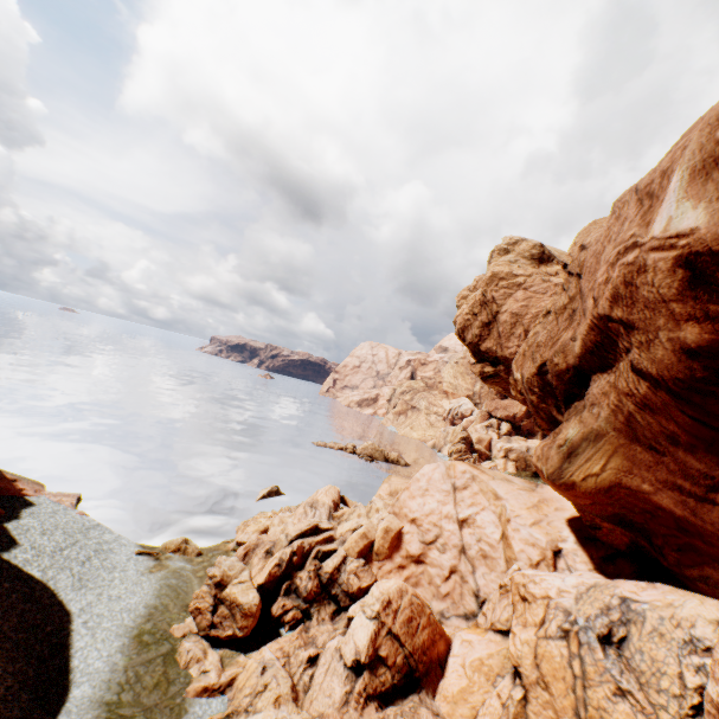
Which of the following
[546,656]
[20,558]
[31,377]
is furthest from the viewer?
[31,377]

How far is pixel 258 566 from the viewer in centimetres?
2223

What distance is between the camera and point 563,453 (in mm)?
13918

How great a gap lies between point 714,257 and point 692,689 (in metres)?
10.5

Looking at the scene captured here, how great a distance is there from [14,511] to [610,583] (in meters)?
30.7

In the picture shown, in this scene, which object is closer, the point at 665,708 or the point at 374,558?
the point at 665,708

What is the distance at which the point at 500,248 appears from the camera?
61632 mm

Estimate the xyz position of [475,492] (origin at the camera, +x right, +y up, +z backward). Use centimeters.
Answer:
(621, -708, -2041)

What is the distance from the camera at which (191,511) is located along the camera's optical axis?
31467mm

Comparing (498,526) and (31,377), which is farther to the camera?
(31,377)

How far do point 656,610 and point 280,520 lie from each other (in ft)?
68.9

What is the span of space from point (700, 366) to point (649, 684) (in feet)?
28.0

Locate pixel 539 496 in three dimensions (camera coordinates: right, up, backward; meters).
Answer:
(9.08, -6.91, -19.25)

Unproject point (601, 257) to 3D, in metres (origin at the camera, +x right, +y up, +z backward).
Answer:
(8.12, 3.42, -12.67)

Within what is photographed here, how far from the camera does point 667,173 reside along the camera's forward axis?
408 inches

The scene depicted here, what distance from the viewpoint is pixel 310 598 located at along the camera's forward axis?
20.3 m

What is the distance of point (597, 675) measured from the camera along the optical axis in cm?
1095

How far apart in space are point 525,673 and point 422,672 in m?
4.18

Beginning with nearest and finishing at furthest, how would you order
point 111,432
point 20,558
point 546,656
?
point 546,656 < point 20,558 < point 111,432

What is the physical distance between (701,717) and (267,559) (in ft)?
64.1

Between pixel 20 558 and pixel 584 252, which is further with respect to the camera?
pixel 20 558

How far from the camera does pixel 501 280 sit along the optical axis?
4957 centimetres

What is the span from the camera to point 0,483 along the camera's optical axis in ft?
82.9
